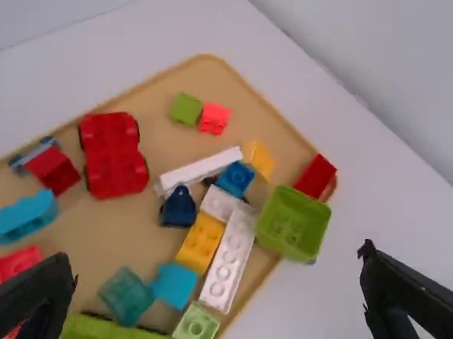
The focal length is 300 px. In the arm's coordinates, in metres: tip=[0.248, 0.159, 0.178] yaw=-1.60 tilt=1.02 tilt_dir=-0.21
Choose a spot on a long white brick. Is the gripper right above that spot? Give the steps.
Long white brick: at (229, 263)
Spot straight below the gripper: (152, 312)
Offset right in the picture ~ 0.070 m
Offset up in the picture ~ 0.044 m
Picture right, in the arm's axes = (cos(yaw), sin(yaw)) = (cos(-1.60), sin(-1.60)) = (-0.029, -1.000)
Picture up, in the arm's axes = (-sin(yaw), cos(yaw)) = (1.000, -0.029)
Move = offset right * picture right + offset up * picture up = 0.070 * (-0.029, -1.000) + 0.044 * (1.000, -0.029) = (0.042, -0.071) m
Target = tip + move = (0.248, 0.159) + (0.042, -0.071) = (0.290, 0.088) m
Length of the move = sqrt(0.042**2 + (-0.071)**2) = 0.082 m
Lined up (within 0.02 m)? 0.082 >= 0.02, so no
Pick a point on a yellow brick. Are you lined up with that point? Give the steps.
Yellow brick: at (200, 241)
Spot straight below the gripper: (152, 312)
Offset right in the picture ~ 0.038 m
Offset up in the picture ~ 0.063 m
Picture right, in the arm's axes = (cos(yaw), sin(yaw)) = (cos(-1.60), sin(-1.60)) = (-0.029, -1.000)
Picture up, in the arm's axes = (-sin(yaw), cos(yaw)) = (1.000, -0.029)
Move = offset right * picture right + offset up * picture up = 0.038 * (-0.029, -1.000) + 0.063 * (1.000, -0.029) = (0.062, -0.040) m
Target = tip + move = (0.248, 0.159) + (0.062, -0.040) = (0.310, 0.119) m
Length of the move = sqrt(0.062**2 + (-0.040)**2) = 0.074 m
Lined up (within 0.02 m)? 0.074 >= 0.02, so no
